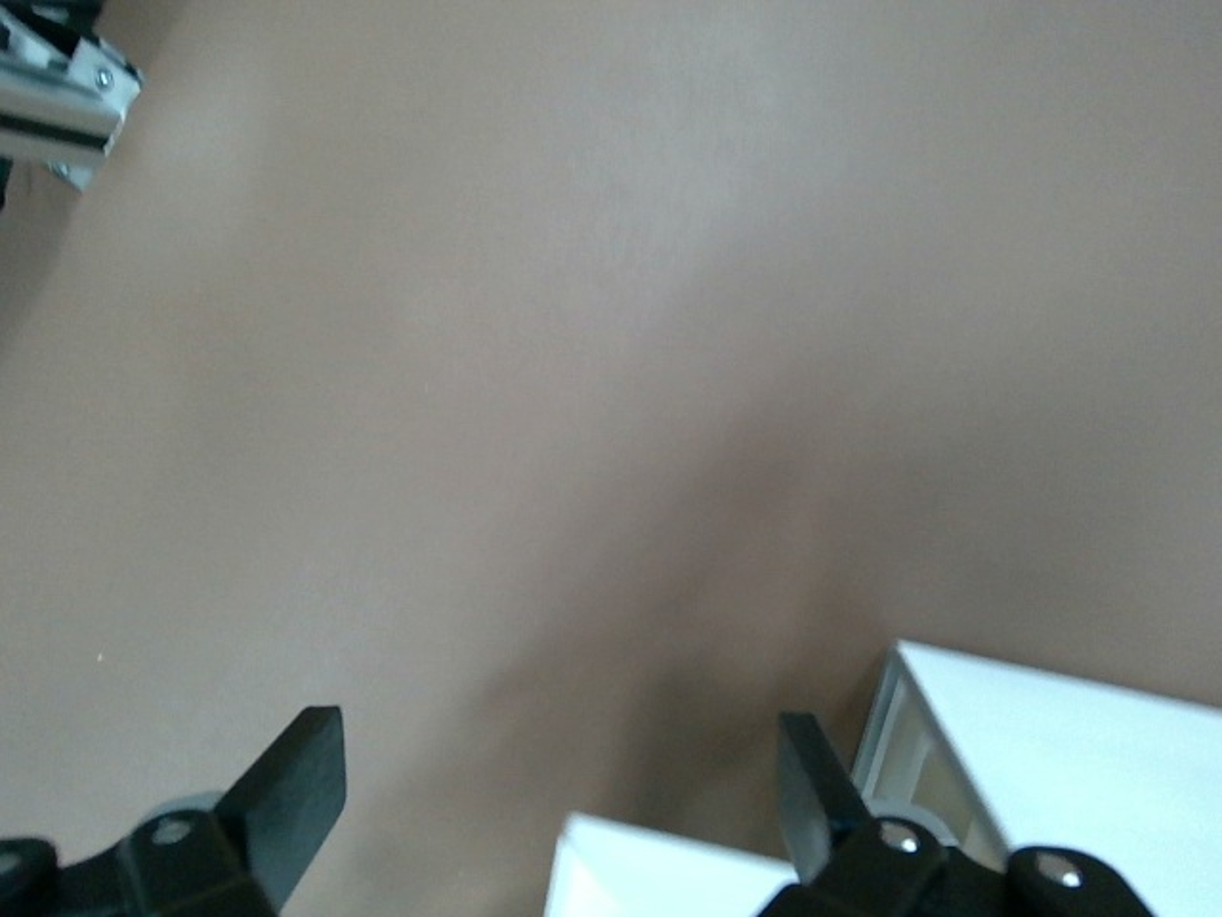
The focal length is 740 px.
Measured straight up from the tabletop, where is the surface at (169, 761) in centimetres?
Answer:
0.0
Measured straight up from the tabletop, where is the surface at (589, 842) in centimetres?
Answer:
20.7
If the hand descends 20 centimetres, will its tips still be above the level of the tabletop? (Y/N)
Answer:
Y
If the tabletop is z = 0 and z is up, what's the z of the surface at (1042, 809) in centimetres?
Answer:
15.6
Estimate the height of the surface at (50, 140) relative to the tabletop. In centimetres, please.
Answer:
4.1
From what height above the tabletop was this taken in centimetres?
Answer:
43.7
